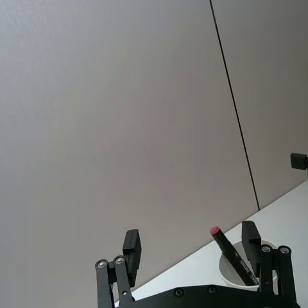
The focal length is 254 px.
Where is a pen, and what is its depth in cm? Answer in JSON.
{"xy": [234, 255], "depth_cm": 35.1}
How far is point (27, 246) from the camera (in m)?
0.439
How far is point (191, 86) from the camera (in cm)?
52.9
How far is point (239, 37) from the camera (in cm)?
56.0
